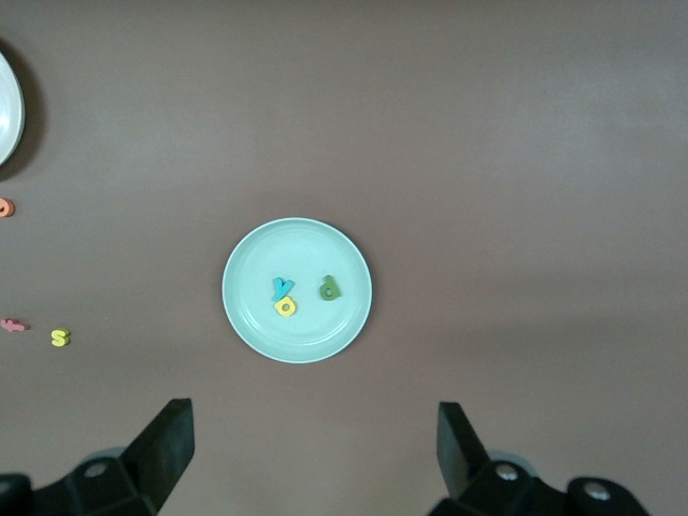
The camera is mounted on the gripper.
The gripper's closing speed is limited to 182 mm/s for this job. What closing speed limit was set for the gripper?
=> The closing speed limit is 182 mm/s.
Tell me the distance from the camera to the spot at pixel column 448, row 29.
=> Its depth is about 51.7 cm.
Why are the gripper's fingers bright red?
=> They aren't red; they're black.
Could you estimate how far the green plate near column 301, row 338 is from the camera?
=> Estimated at 58.0 cm.
How far do you reckon the green plate near column 301, row 338 is from the spot at pixel column 448, row 29?
=> ~44.5 cm
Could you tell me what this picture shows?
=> A robot gripper's two dark fingers reach in over a plain greyish-brown surface, where a round plate holds three small colourful letters and a few more small pieces and part of a white dish sit at the left.
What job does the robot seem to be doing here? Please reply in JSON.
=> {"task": "sorting or placing small letter pieces on a plate", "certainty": "likely"}
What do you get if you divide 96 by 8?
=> Dividing 96 by 8 gives 12.
how far away is the spot at pixel column 263, row 37 from the camera in this shot
=> It's roughly 52.3 cm from the lens.
